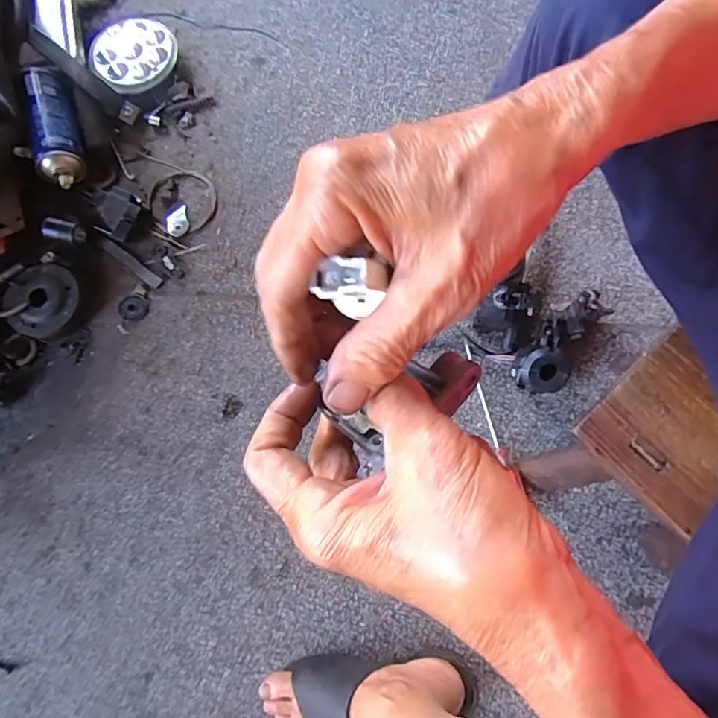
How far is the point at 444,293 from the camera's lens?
0.499 ft

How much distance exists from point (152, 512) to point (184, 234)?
1.265 feet

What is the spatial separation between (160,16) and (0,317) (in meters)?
0.542

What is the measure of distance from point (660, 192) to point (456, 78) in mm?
558

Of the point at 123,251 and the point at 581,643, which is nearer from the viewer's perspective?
the point at 581,643

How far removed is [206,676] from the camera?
584mm

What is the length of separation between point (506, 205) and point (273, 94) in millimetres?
738

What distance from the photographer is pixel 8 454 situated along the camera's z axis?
651 millimetres

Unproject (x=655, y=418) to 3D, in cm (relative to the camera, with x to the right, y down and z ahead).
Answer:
(27.2, 5.4, 44.9)

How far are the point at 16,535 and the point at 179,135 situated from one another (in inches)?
23.75

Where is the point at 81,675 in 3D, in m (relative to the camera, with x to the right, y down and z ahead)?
(-0.337, 0.385, 0.593)

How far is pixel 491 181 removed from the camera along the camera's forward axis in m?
0.144

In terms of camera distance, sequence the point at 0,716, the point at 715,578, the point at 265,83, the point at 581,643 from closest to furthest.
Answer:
1. the point at 581,643
2. the point at 715,578
3. the point at 0,716
4. the point at 265,83

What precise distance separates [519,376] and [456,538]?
1.611ft

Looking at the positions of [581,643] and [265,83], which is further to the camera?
[265,83]

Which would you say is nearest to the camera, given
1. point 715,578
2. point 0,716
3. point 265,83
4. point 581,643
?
point 581,643

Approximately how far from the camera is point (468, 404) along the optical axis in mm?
641

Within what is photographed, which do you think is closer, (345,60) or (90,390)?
(90,390)

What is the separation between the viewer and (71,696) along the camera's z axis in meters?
0.591

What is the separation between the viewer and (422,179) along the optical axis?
0.145 meters

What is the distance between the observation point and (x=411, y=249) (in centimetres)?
15.7

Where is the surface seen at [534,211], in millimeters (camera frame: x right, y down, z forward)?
(54, -45, 149)

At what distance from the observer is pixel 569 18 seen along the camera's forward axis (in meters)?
0.260
